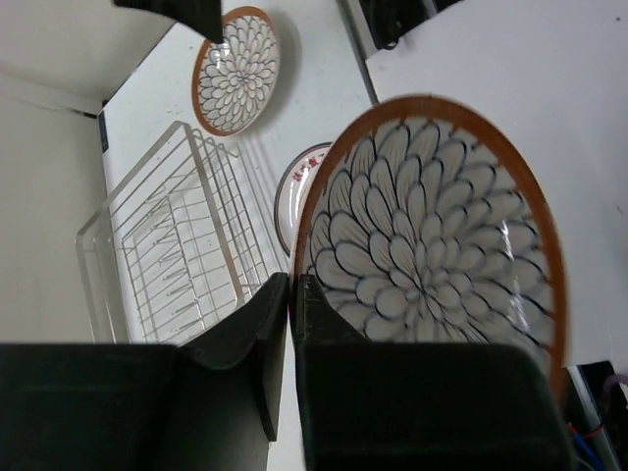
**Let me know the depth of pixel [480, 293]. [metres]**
0.223 metres.

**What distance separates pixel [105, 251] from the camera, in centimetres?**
90.6 centimetres.

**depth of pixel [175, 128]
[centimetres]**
64.0 centimetres.

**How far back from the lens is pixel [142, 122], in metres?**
0.844 metres.

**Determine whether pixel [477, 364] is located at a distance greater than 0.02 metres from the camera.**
Yes.

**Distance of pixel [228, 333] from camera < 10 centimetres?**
Yes.

